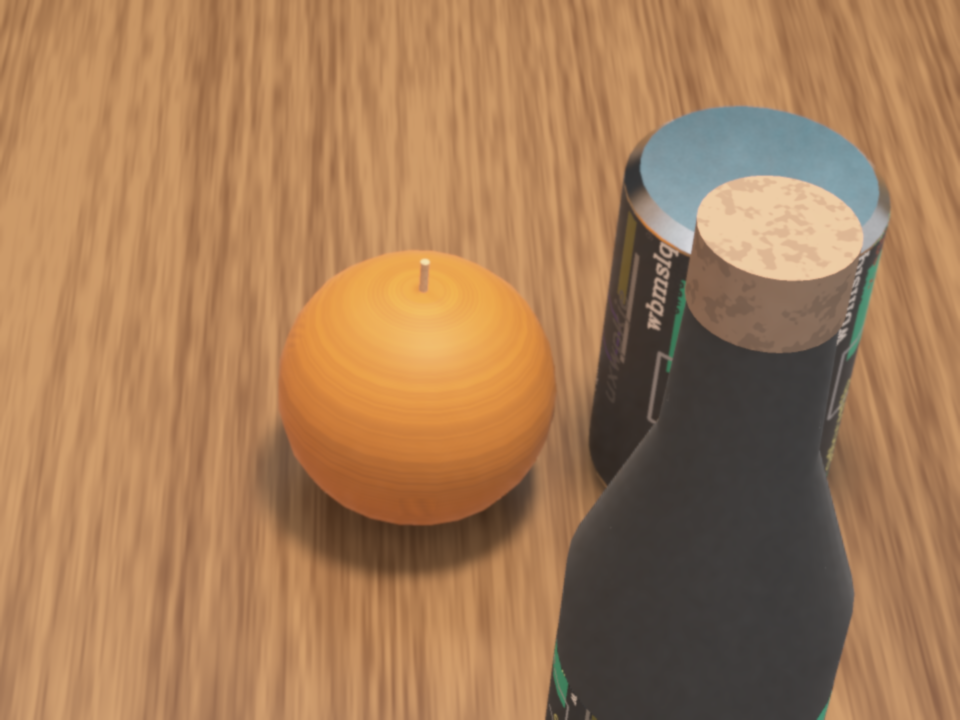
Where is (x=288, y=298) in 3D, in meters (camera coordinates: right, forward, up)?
(-0.063, 0.729, 0.020)

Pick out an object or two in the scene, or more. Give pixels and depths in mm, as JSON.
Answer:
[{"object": "bottle", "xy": [725, 489], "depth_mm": 422}]

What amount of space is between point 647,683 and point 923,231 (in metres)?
0.372

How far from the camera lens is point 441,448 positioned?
2.000 ft

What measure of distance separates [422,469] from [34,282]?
18.2 centimetres

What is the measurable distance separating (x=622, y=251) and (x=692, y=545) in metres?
0.201

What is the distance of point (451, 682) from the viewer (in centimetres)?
61.3

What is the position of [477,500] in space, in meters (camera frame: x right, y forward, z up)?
(-0.001, 0.629, -0.040)

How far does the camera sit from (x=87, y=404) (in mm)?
685

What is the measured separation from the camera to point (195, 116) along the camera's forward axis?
31.48 inches

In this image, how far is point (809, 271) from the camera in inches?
15.35

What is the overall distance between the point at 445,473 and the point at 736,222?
229 millimetres

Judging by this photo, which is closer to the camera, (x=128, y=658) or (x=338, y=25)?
(x=128, y=658)

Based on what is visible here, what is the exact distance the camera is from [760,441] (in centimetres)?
41.4

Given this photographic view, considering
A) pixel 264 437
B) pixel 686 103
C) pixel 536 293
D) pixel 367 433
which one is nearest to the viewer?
pixel 367 433

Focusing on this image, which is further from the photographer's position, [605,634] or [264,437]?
[264,437]

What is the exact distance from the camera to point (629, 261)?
2.014ft

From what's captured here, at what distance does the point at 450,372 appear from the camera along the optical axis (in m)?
0.608
